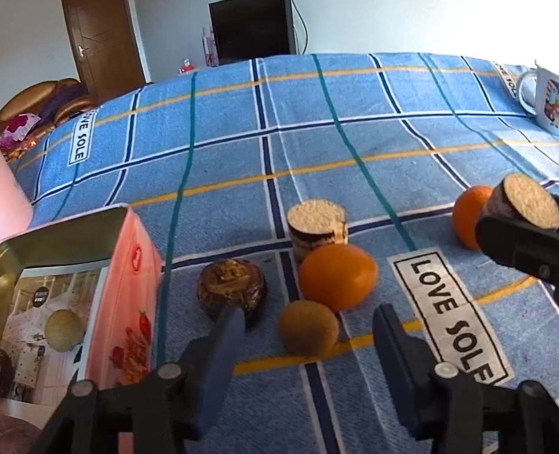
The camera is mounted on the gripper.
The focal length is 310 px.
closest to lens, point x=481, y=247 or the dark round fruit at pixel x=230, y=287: point x=481, y=247
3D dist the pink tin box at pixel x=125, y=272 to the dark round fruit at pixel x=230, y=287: 2 in
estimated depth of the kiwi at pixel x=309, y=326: 5 in
